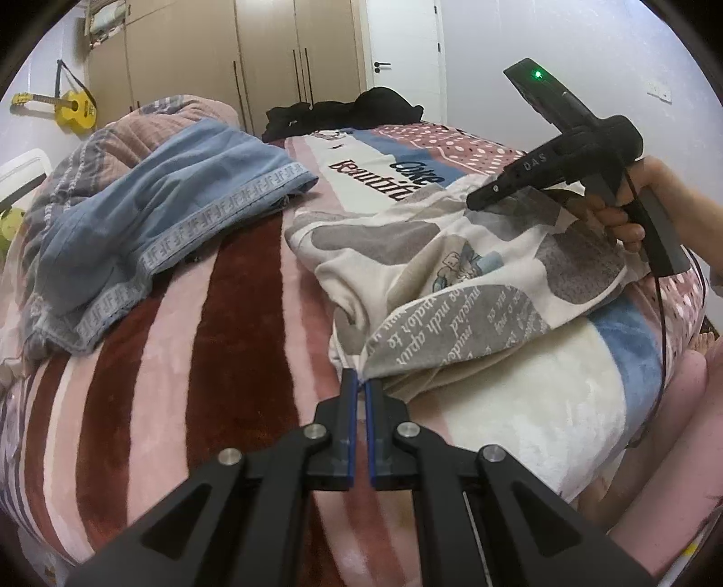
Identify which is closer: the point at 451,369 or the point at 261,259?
the point at 451,369

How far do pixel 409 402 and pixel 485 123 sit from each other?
2711 millimetres

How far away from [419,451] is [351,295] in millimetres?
101

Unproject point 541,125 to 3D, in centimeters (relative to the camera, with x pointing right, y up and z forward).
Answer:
(132.3, 130.0, 137.4)

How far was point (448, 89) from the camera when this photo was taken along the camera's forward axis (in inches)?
85.11

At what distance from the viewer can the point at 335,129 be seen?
95.5cm

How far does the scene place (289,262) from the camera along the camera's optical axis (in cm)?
24.2

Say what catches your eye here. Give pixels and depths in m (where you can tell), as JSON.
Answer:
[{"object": "folded blue denim garment", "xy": [158, 211], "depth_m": 0.230}, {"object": "striped blanket", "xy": [225, 361], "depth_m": 0.169}, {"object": "pants", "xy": [457, 280]}, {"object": "yellow guitar", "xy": [68, 108]}]

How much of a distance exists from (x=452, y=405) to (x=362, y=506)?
0.072 m

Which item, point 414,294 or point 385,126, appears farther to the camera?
point 385,126

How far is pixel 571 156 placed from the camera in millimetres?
136

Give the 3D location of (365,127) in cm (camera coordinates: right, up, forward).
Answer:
(2.3, 69.1, 92.6)

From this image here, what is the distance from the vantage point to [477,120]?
2021mm

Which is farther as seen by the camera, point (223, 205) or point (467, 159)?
point (467, 159)

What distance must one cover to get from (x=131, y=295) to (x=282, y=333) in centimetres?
20.3

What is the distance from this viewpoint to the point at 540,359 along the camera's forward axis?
0.486 feet

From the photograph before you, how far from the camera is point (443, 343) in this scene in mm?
130

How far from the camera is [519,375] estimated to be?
0.143m
